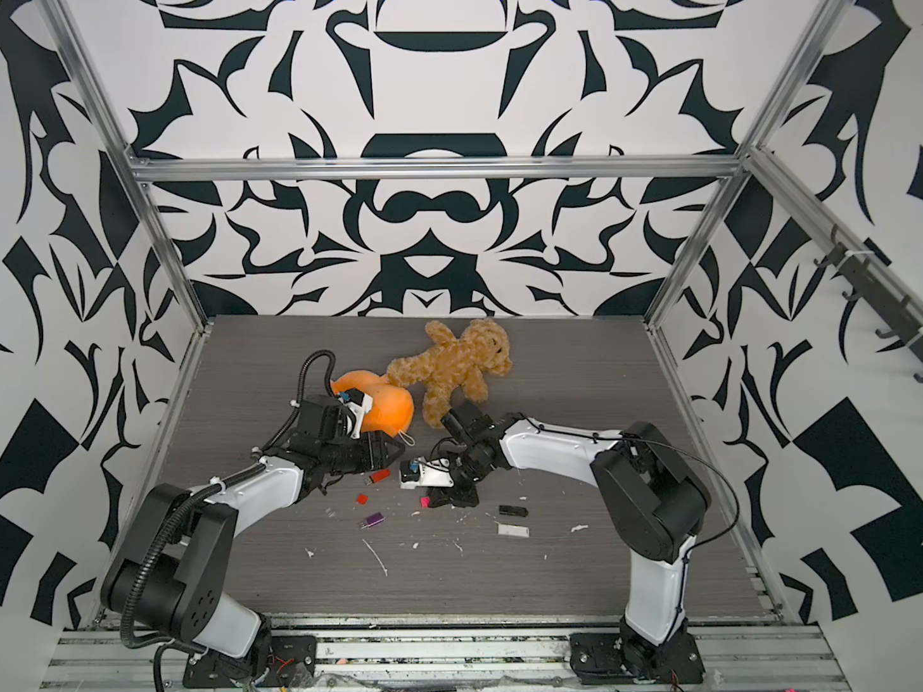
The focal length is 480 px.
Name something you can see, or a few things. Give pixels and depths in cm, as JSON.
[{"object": "purple usb drive", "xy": [374, 521], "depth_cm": 89.8}, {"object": "aluminium frame post", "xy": [109, 128], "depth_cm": 86.5}, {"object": "white paper tag", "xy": [514, 531], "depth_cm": 88.4}]
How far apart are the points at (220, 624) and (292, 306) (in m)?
0.82
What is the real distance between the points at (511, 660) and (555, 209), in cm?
87.0
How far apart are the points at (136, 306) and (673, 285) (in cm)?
122.1
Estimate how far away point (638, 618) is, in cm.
64.2
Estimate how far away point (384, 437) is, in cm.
82.7
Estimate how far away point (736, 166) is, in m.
0.93
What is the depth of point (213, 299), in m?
1.21
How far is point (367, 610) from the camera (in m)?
0.81
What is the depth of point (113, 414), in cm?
92.7
